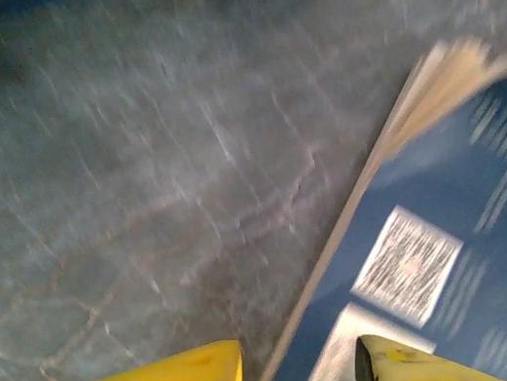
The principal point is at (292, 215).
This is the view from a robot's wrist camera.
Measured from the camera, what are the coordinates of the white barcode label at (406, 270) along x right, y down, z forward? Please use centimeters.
(3.6, 1.7, 12.1)

